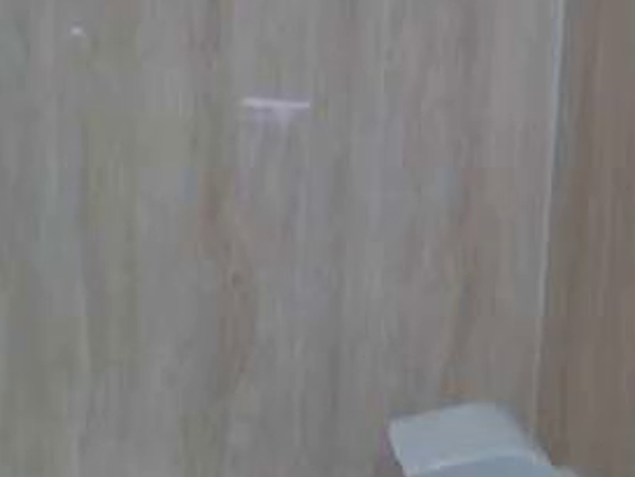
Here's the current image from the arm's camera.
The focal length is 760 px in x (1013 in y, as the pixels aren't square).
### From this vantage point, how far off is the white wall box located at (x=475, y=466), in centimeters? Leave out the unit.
53.3

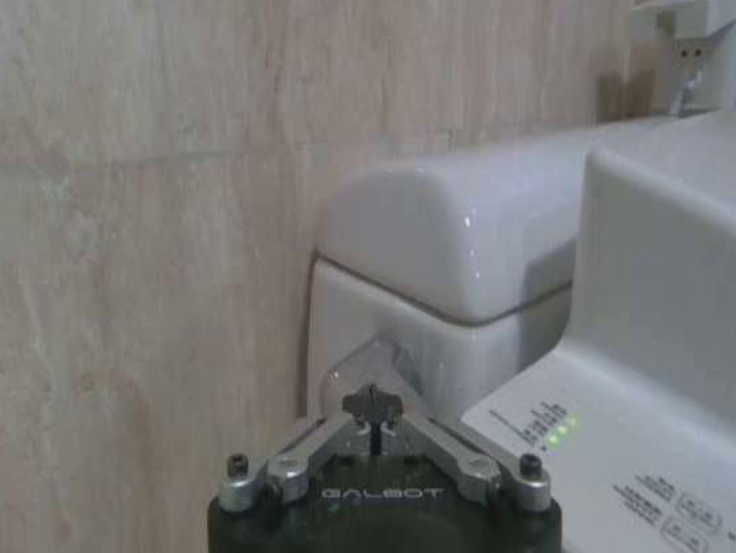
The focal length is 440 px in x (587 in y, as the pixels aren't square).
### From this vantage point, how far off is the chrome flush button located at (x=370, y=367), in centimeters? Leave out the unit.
24.0

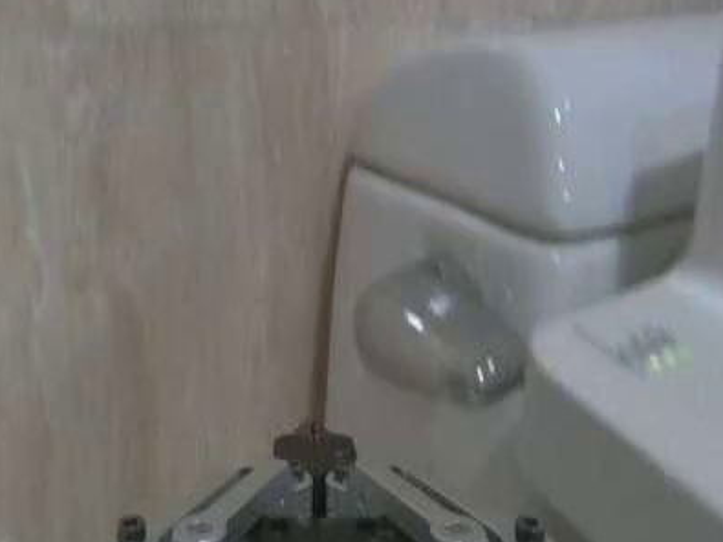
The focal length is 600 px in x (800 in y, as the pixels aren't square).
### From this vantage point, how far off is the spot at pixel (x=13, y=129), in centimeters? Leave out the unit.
27.3

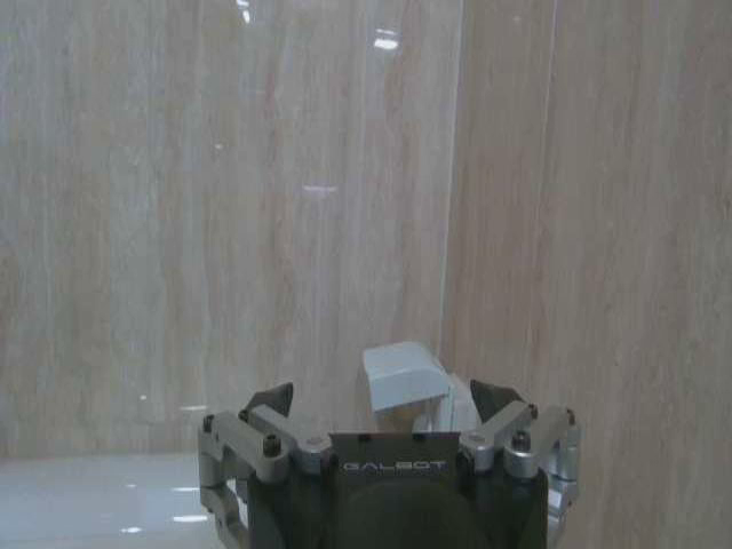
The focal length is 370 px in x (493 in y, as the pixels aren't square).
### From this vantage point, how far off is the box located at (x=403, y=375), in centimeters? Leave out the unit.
51.8

